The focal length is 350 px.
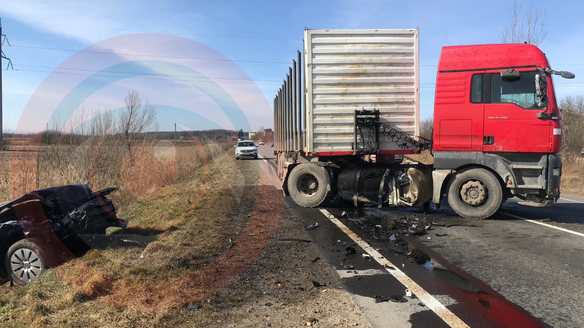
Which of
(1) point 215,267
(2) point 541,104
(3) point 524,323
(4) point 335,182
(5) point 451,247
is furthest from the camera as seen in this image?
(4) point 335,182

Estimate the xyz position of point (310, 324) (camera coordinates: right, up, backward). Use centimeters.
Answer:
(16, -139, -304)

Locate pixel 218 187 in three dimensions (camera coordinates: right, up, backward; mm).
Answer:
(-2618, -835, -12547)

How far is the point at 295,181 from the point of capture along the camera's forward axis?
9.05 m

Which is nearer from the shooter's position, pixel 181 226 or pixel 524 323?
pixel 524 323

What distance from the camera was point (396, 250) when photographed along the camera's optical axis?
5.35 m

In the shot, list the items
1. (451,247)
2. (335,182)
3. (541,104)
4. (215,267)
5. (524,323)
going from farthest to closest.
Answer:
(335,182) → (541,104) → (451,247) → (215,267) → (524,323)

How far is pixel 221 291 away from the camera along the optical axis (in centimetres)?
379

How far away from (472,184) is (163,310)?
642 centimetres

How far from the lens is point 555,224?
6.82m

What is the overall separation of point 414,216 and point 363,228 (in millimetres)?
1614

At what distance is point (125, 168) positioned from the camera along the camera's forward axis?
42.8ft

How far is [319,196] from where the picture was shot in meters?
8.79

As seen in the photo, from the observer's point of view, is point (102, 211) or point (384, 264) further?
point (102, 211)

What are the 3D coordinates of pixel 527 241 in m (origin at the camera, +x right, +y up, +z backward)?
(3.80, -1.26, -5.66)

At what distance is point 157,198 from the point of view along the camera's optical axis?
11.0m

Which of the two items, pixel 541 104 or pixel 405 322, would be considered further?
pixel 541 104

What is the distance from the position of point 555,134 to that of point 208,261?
6583mm

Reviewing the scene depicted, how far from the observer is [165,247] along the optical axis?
17.6 feet

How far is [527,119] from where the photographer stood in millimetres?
6719

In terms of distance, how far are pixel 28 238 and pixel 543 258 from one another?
6.93m

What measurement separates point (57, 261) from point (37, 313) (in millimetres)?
1657

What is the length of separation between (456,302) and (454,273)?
0.92 meters
